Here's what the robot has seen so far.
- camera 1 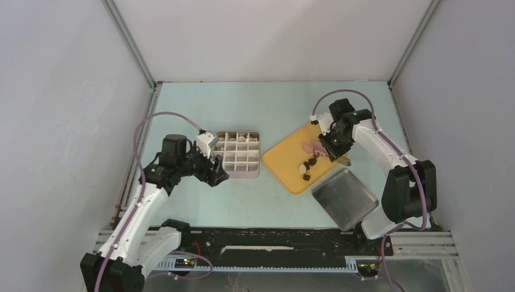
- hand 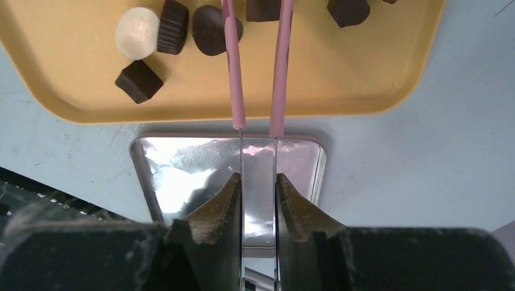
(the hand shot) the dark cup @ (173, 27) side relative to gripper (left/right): left
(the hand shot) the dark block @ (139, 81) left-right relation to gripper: left
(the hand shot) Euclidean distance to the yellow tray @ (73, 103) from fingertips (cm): 19
